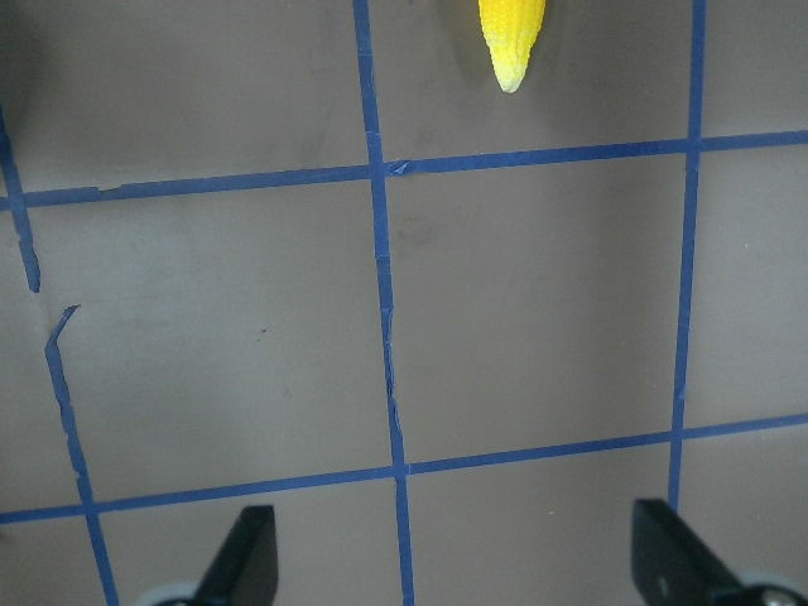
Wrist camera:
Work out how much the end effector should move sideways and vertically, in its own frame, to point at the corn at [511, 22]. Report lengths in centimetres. Move the gripper 5.1 cm right and 21.1 cm up.
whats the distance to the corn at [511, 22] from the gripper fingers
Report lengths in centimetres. Something like 31.4 cm.
